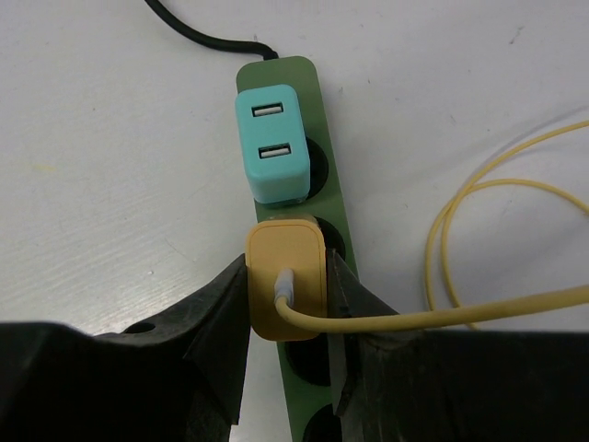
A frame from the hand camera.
**Suppose a person claims the green power strip at [277, 73] is farther from the lens than the yellow plug at [286, 262]. Is that person right or wrong?**
right

**To crop the green power strip at [277, 73] out of the photo while keeping the teal USB charger at [271, 142], which edge should you trim from: bottom or top?**
top

**A time-of-flight sensor at the camera times light round trips. Which gives the longer round trip: the green power strip at [277, 73] or the yellow plug at [286, 262]?**
the green power strip

